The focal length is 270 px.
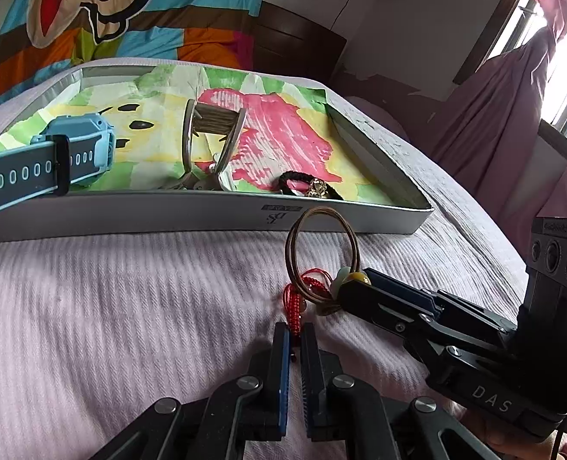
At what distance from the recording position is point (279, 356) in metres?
0.09

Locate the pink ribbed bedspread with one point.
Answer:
(103,308)

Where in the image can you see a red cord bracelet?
(295, 308)

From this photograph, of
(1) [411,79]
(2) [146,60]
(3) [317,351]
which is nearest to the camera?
(3) [317,351]

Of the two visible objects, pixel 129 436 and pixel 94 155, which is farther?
pixel 94 155

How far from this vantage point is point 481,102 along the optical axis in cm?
73.7

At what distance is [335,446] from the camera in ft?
0.30

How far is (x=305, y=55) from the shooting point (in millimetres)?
1401

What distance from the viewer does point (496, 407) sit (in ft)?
0.19

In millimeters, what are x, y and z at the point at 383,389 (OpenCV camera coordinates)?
(53, 84, 115)

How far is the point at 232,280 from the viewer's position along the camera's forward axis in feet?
0.41

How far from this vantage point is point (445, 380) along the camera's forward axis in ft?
0.27

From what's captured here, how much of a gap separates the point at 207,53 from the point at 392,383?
1.27m

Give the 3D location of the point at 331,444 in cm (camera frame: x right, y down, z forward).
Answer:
(2.2, 9.8, 9.1)

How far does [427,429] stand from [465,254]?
0.26 m

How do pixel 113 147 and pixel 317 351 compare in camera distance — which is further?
pixel 113 147

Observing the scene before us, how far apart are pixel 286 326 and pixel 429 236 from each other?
0.20 m

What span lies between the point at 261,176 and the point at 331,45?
1704 mm

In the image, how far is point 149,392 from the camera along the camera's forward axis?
0.08 meters
